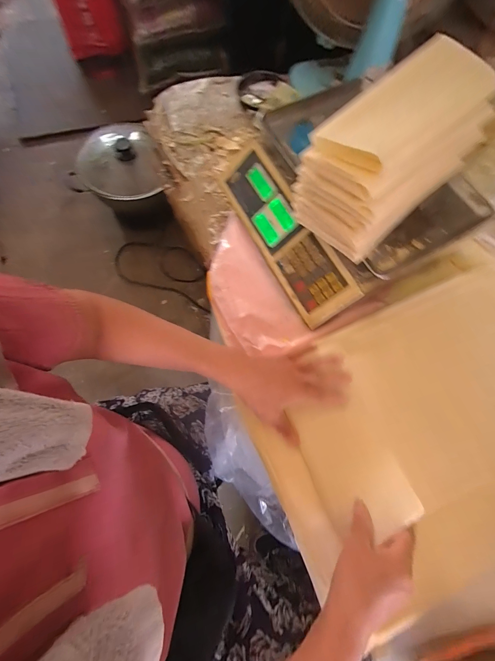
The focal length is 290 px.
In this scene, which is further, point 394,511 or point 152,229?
point 152,229

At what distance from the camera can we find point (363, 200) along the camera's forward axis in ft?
1.074

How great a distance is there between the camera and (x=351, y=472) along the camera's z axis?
0.359 m

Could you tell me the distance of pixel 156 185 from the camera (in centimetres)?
91.2

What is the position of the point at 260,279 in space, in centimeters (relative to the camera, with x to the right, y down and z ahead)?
(2.3, -8.8, 49.1)

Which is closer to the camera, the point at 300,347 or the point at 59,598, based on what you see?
the point at 59,598

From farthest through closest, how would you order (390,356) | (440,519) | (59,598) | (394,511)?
1. (390,356)
2. (440,519)
3. (394,511)
4. (59,598)

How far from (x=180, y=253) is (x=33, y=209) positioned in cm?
64.4

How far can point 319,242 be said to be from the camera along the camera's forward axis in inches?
16.79

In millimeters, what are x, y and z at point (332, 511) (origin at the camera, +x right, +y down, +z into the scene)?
(99, 210, 342)

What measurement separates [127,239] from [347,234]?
38.07 inches

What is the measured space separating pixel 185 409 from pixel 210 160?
55.5cm

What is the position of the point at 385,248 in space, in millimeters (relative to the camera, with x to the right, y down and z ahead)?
(198, -119, 412)

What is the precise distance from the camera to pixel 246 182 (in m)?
0.512

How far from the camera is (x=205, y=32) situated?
1181 mm

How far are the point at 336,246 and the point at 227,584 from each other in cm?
46.6

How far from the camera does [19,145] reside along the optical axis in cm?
124.3

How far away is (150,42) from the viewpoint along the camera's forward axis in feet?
3.780

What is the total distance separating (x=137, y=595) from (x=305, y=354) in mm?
306

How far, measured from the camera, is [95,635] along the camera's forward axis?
0.161 meters

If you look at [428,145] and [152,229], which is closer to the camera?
[428,145]

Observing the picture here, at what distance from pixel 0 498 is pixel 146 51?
5.388 feet

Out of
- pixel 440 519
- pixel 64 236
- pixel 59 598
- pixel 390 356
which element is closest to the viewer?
pixel 59 598
